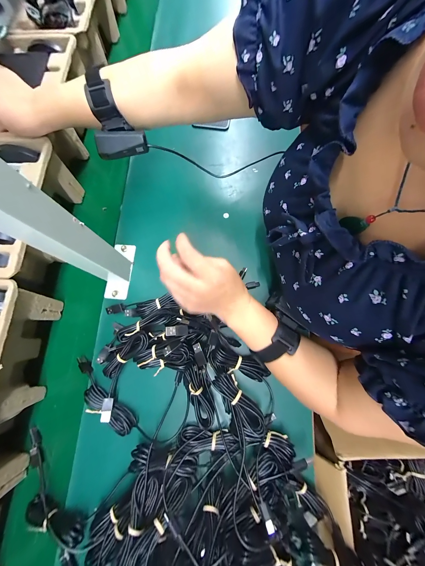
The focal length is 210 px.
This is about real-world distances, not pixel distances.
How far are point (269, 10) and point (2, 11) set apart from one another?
0.840 meters

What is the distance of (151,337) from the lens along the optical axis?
30.6 cm

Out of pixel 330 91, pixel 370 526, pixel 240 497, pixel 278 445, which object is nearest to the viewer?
pixel 330 91

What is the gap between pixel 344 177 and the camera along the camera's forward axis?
18.2 centimetres

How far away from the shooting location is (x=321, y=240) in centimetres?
20.3

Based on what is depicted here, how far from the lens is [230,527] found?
230 mm

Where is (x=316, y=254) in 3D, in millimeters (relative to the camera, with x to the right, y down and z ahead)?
(107, -29, 214)

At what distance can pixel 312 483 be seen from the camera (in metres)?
0.275

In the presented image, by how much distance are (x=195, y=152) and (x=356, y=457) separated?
62.4cm

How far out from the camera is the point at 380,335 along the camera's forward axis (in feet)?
0.595

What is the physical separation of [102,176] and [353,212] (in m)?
0.472

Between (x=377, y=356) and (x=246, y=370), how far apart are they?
167mm

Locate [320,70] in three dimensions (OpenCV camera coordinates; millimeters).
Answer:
(89, -176, 170)

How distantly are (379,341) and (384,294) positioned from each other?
49 millimetres

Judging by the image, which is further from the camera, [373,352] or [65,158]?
[65,158]

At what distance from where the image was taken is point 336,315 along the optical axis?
7.87 inches

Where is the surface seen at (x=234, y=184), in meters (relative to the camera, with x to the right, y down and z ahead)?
(0.042, -0.194, 0.405)

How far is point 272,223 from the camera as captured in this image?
268mm

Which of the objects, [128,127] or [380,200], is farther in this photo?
[128,127]

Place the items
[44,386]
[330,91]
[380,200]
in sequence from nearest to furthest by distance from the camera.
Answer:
1. [380,200]
2. [330,91]
3. [44,386]

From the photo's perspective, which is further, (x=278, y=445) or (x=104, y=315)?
(x=104, y=315)

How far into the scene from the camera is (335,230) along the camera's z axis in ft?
0.592

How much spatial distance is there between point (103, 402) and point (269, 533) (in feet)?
0.824
